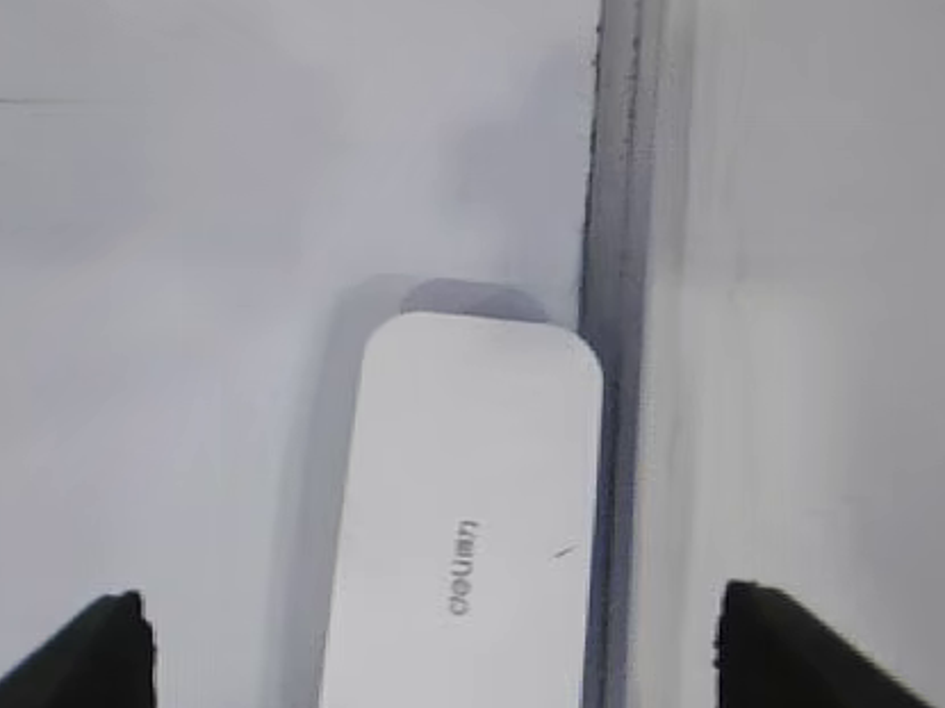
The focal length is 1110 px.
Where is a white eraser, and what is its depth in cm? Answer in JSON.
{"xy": [465, 554], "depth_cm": 26.6}
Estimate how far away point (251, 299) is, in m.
0.314
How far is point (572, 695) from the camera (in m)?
0.261
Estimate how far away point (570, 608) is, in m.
0.263
